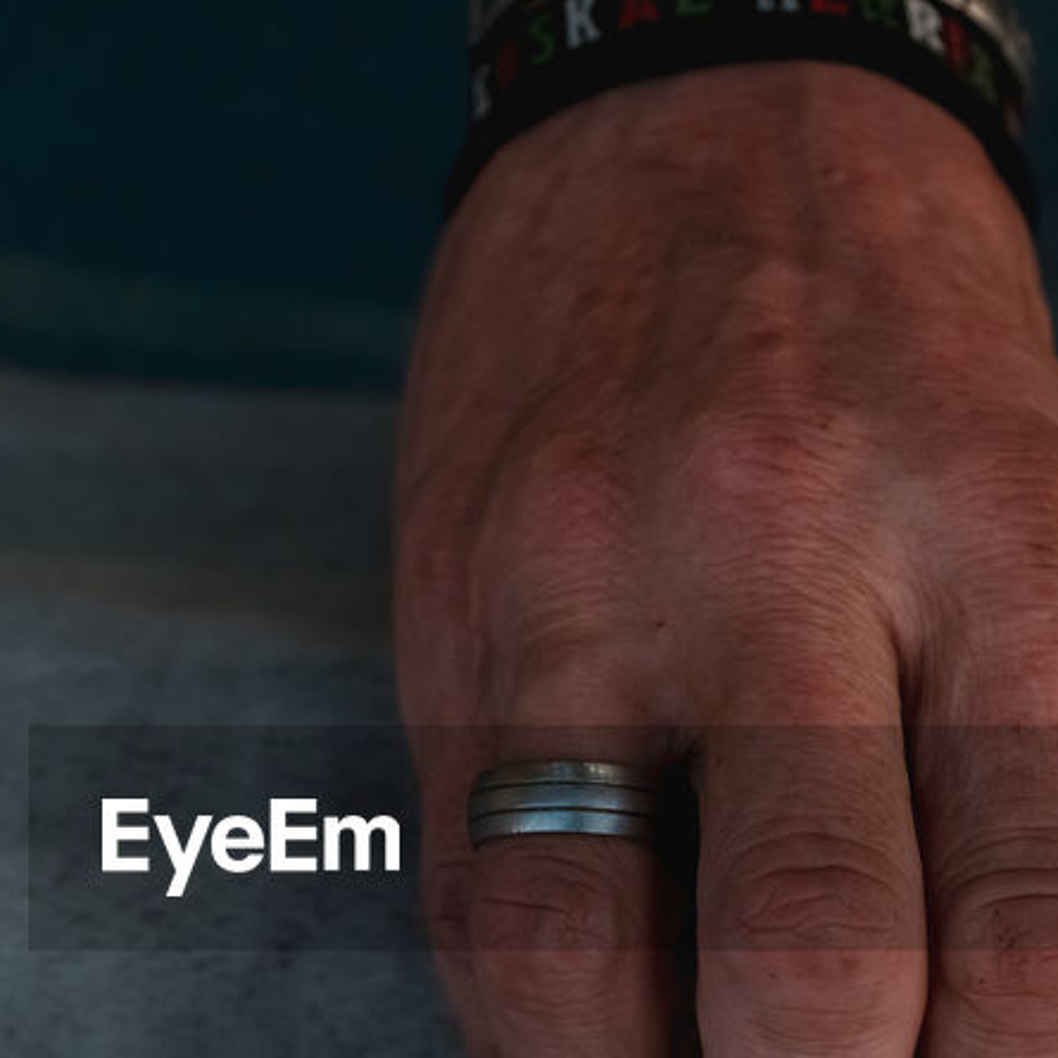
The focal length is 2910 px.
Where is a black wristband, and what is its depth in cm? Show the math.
Location: (735, 32)
Opposite edges: (474, 46), (1009, 63)
Span in the image = √((1009 - 474)² + (63 - 46)²) = 535 px
Real span ≈ 7.1 cm
Depth = focal length × real span / span in the image = 2910 × 7.1 / 535 = 38.6 cm
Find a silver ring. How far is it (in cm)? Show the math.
Location: (562, 800)
Opposite edges: (464, 802), (659, 797)
Span in the image = √((659 - 464)² + (802 - 797)²) = 195 px
Real span ≈ 2.1 cm
Depth = focal length × real span / span in the image = 2910 × 2.1 / 195 = 31.3 cm
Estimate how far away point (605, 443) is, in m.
0.338
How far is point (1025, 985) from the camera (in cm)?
29.3
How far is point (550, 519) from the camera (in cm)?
33.3
